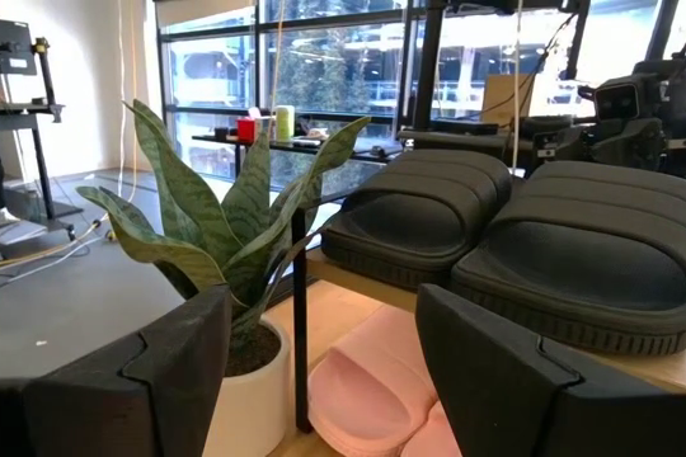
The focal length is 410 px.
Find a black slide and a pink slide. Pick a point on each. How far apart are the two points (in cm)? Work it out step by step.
Black slide: at (410, 220), depth ≈ 25.0 cm
Pink slide: at (371, 391), depth ≈ 33.5 cm
Offset in the image plane ≈ 13.8 cm
Depth offset = 33.5 − 25.0 = 8.5 cm
Distance = √(offset in the image plane² + depth offset²) = √(13.8² + 8.5²) = 16.2 cm
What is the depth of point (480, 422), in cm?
7.5
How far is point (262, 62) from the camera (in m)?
3.957
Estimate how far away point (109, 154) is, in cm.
474.5
